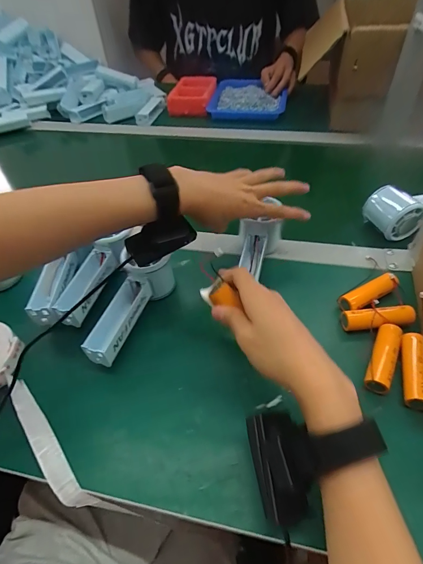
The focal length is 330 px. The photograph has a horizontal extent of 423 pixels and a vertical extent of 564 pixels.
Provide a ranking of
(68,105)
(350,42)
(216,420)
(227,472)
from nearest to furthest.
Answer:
(227,472)
(216,420)
(350,42)
(68,105)

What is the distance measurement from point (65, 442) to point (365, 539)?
250 millimetres

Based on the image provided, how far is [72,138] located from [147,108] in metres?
0.194

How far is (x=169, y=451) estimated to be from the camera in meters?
0.296

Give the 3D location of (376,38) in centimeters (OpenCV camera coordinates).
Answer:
(27.3, -40.2, 54.0)

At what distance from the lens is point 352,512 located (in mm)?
198

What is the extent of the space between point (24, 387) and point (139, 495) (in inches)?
6.42

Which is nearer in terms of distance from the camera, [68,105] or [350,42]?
[350,42]

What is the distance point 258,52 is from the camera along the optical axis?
3.037 feet

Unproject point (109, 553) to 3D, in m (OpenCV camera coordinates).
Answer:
(-0.113, 0.302, 0.363)

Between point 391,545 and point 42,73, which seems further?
point 42,73

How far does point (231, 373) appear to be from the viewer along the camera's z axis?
33.6 centimetres

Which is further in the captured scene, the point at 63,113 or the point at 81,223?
the point at 63,113

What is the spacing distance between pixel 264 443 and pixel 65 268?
31.2cm

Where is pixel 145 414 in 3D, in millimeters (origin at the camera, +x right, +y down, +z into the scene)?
(-66, 132, 324)

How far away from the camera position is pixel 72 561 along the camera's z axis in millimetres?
343

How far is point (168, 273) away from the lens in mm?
400

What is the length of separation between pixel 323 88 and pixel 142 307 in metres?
0.813

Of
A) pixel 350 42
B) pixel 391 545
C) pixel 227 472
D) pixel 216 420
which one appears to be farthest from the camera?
pixel 350 42

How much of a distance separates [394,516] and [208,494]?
13.6cm

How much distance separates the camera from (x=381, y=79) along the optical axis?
0.588 m

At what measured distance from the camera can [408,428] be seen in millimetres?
292

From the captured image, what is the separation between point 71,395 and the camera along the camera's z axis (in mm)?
335
